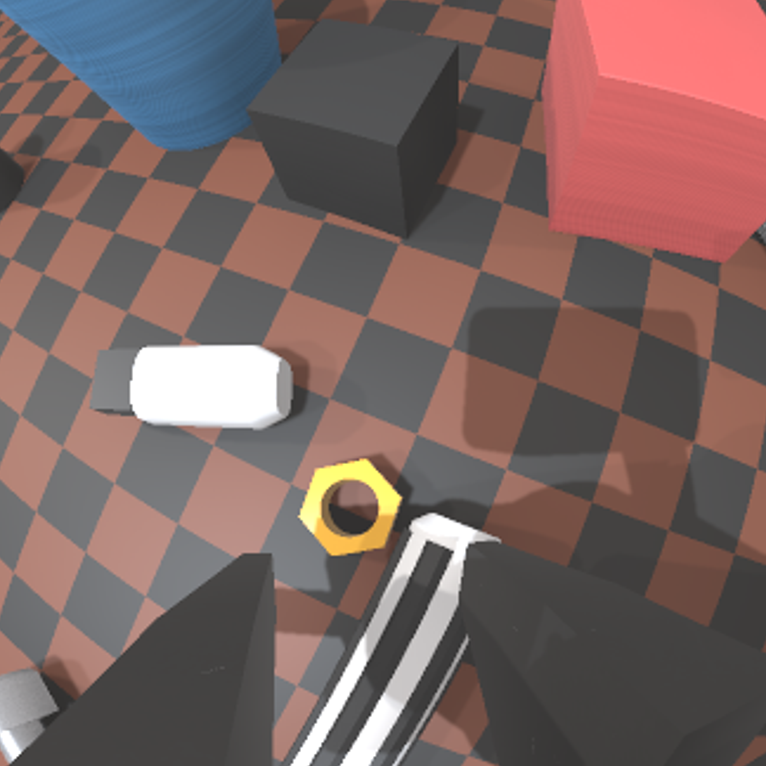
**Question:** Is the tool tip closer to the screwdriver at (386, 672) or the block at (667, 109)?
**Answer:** the screwdriver

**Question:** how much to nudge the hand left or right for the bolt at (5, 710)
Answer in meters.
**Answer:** left by 0.090 meters

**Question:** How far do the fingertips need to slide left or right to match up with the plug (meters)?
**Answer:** left by 0.035 meters

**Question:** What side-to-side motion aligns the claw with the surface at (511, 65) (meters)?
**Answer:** right by 0.060 meters

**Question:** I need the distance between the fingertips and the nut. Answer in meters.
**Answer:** 0.026 meters

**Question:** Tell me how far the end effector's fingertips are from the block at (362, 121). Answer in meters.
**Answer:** 0.090 meters

